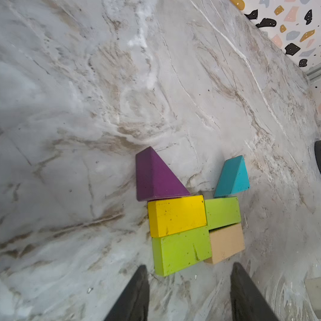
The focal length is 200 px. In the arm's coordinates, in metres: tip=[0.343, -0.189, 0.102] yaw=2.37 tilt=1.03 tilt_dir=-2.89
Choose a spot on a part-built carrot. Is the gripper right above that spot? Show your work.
Part-built carrot: at (178, 216)
Spot straight below the gripper: (114, 260)
Offset right in the image ≈ 0.051 m
Offset up in the image ≈ 0.034 m
Image right, in the arm's axes = (cos(yaw), sin(yaw)) = (cos(2.37), sin(2.37)) = (-0.717, 0.697)
Image up, in the arm's axes = (-sin(yaw), cos(yaw)) = (-0.697, -0.717)
Move = offset right * image right + offset up * image up = 0.051 * (-0.717, 0.697) + 0.034 * (-0.697, -0.717) = (-0.060, 0.011) m
Goal = tip + move = (0.343, -0.189) + (-0.060, 0.011) = (0.283, -0.178) m
Distance to move = sqrt((-0.060)^2 + 0.011^2) = 0.061 m
Lined up (within 0.02 m)? 0.061 >= 0.02, so no
